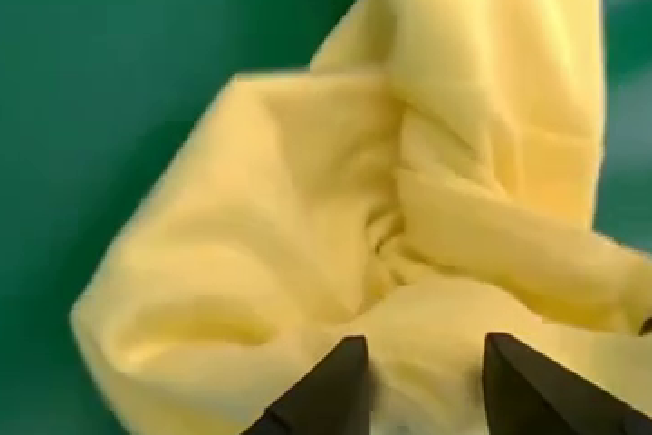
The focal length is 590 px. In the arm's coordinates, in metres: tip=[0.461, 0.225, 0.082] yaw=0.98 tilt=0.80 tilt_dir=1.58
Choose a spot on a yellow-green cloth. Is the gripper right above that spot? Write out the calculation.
Yellow-green cloth: at (370, 202)
Going straight down, the gripper lands at: (422, 372)
Offset right in the image ≈ 0.029 m (as if seen from straight overhead; perspective puts the point's pixel left of the landing spot)
Offset up in the image ≈ 0.041 m
Image right, in the arm's axes = (cos(yaw), sin(yaw)) = (cos(0.98), sin(0.98)) = (0.557, 0.830)
Image up, in the arm's axes = (-sin(yaw), cos(yaw)) = (-0.830, 0.557)
Move = offset right × image right + offset up × image up = 0.029 × (0.557, 0.830) + 0.041 × (-0.830, 0.557) = (-0.018, 0.047) m
New position = tip + move = (0.461, 0.225) + (-0.018, 0.047) = (0.443, 0.272) m
Length of the move = √((-0.018)² + 0.047²) = 0.050 m
Lined up (within 0.02 m)? 0.050 ≥ 0.02, so no
